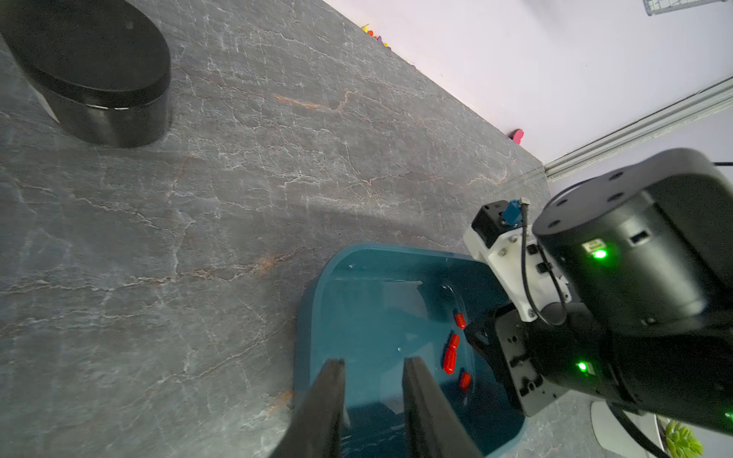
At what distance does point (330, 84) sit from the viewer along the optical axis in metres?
0.325

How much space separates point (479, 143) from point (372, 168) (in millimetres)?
303

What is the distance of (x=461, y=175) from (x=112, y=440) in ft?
1.538

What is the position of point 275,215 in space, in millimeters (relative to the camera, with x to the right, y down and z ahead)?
(-86, -10, 236)

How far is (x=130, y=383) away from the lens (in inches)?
6.14

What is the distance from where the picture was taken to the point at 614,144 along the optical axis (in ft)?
2.095

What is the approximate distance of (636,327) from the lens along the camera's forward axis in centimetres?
11.1

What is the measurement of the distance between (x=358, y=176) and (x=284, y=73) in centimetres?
13.5

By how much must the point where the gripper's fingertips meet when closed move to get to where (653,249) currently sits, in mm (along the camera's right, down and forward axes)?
(107, -42, 1)

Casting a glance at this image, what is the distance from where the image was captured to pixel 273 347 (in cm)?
20.4

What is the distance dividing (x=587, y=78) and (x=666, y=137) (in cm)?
26.1

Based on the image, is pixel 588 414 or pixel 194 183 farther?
pixel 588 414

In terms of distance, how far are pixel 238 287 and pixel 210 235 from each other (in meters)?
0.044

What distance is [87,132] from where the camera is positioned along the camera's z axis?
0.167 m

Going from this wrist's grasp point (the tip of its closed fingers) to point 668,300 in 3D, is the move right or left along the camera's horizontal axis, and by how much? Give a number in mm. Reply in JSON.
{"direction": "right", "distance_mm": 116}

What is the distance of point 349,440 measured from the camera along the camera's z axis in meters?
0.212

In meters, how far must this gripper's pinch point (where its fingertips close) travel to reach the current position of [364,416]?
0.168

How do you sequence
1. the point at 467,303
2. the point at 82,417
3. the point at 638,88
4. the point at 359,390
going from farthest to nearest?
1. the point at 638,88
2. the point at 467,303
3. the point at 359,390
4. the point at 82,417

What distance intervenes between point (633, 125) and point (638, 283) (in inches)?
30.48

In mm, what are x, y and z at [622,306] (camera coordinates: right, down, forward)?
(108, 32, 109)

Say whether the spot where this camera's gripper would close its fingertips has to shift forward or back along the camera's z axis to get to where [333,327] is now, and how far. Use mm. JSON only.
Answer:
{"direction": "forward", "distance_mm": 137}

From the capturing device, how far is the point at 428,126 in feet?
1.400

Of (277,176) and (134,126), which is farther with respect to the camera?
(277,176)

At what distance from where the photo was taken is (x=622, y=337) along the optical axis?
130mm

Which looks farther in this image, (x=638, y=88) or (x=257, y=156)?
(x=638, y=88)

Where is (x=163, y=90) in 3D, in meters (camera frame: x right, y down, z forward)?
(-0.135, -0.083, 0.168)

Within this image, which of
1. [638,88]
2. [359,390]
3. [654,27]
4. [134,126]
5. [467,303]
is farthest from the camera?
[638,88]
